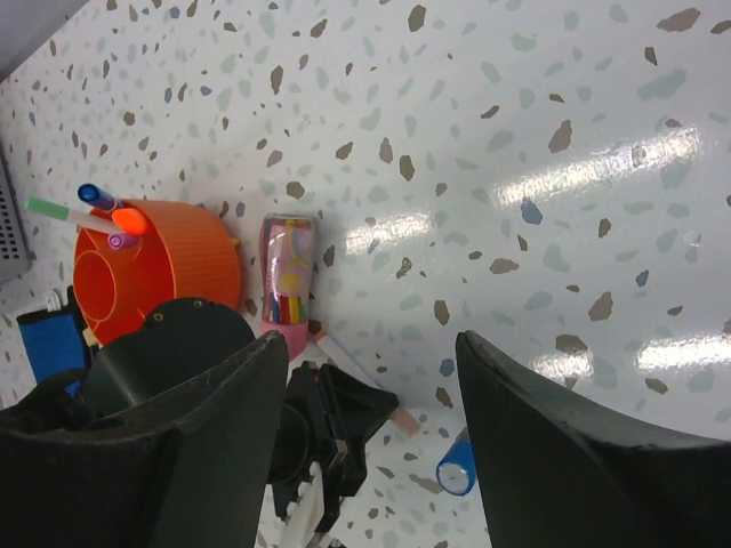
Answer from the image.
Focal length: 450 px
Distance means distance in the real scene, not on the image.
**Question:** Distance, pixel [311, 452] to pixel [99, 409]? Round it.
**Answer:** Just about 12 cm.

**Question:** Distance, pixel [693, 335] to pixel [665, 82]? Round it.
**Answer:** Just about 16 cm.

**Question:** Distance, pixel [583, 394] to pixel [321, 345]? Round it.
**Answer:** Just about 22 cm.

